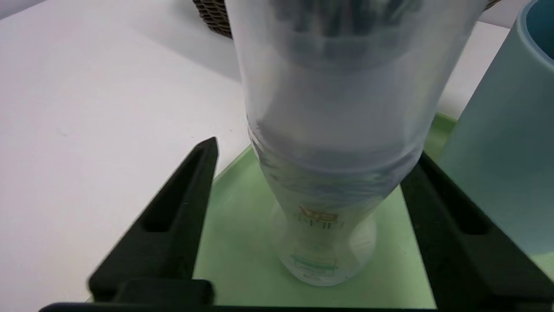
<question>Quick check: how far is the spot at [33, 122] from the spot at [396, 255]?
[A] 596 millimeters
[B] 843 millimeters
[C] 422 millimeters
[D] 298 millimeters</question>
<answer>[D] 298 millimeters</answer>
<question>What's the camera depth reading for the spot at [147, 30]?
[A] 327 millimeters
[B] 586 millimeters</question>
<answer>[A] 327 millimeters</answer>
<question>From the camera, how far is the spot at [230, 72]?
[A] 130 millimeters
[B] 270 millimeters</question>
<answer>[B] 270 millimeters</answer>
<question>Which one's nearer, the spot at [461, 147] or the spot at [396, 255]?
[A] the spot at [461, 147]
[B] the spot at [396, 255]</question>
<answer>[A] the spot at [461, 147]</answer>
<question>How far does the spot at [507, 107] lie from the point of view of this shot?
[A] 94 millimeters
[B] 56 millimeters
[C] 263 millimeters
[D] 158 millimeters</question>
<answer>[A] 94 millimeters</answer>
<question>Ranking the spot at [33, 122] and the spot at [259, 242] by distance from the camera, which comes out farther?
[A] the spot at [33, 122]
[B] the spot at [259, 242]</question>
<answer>[A] the spot at [33, 122]</answer>
